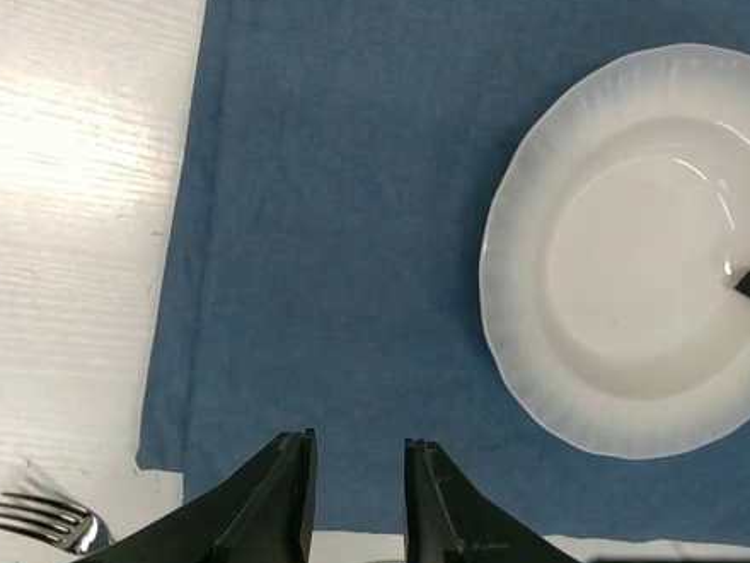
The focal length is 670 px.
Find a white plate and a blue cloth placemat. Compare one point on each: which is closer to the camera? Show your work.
White plate: pixel (682, 173), depth ≈ 36.0 cm
Blue cloth placemat: pixel (372, 92), depth ≈ 32.2 cm
Depths: 32.2 < 36.0
Closer: blue cloth placemat
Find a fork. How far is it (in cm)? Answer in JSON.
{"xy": [58, 522], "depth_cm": 34.9}
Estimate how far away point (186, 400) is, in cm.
34.5
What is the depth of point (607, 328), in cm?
37.5
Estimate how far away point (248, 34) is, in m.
0.30
